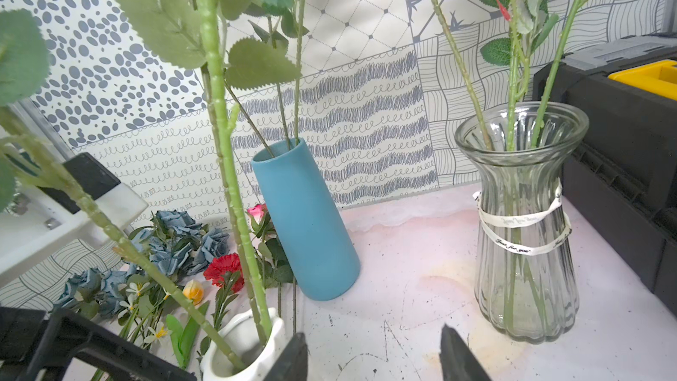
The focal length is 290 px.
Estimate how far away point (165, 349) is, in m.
0.435
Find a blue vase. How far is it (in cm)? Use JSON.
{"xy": [304, 213], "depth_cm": 36.5}
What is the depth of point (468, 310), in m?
0.353
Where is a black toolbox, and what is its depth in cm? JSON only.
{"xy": [675, 175], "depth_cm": 24.0}
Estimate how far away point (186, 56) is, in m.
0.147
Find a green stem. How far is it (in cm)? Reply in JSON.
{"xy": [218, 90], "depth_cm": 13.8}
